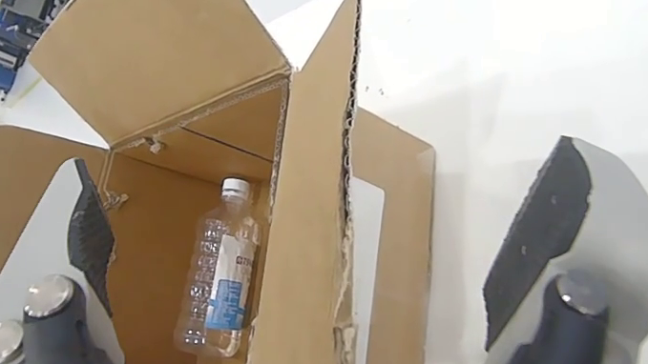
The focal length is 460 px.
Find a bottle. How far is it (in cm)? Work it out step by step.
Position in the image: (228, 233)
Endpoints: (205, 353), (239, 179)
Apparent size = sqrt((239 - 205)^2 + (353 - 179)^2) = 177 px
Actual size ≈ 17.6 cm
Depth = focal length * actual size / apparent size = 460 * 17.6 / 177 = 45.7 cm
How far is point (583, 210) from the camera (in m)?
0.081
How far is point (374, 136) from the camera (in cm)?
31.8
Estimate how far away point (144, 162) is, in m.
0.506
